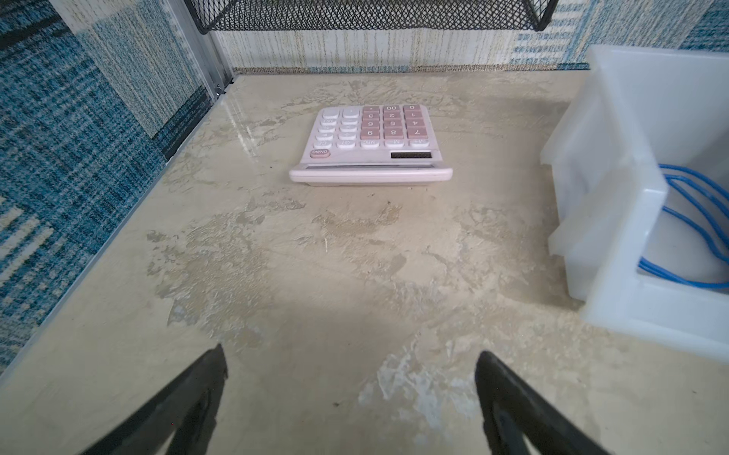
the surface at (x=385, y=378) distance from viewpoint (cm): 14.5
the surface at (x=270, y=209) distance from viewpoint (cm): 22.6
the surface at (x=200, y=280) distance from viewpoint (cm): 19.0
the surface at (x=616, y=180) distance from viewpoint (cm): 12.6
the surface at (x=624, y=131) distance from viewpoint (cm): 13.2
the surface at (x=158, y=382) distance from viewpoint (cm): 15.3
